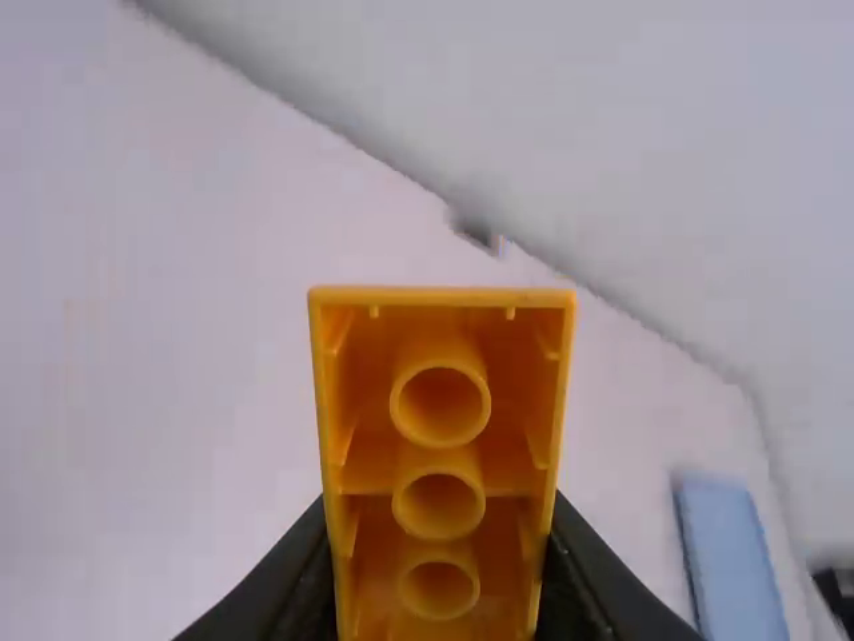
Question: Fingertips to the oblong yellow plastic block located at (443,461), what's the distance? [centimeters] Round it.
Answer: 3

